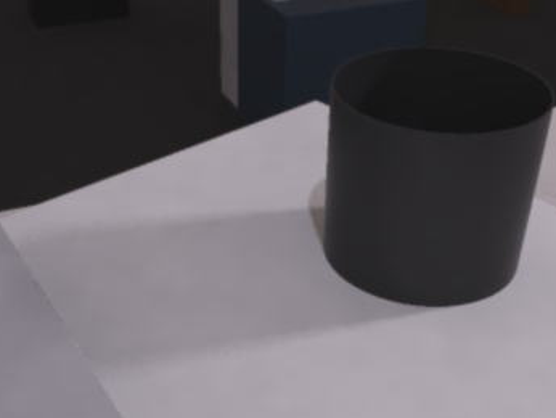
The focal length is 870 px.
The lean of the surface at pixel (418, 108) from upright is 0°.
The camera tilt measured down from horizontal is 31°.
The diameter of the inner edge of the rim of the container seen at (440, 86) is 10.0 centimetres.
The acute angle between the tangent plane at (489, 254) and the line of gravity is 1°.
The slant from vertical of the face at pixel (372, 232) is 1°.
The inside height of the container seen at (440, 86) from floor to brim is 8.8 centimetres.
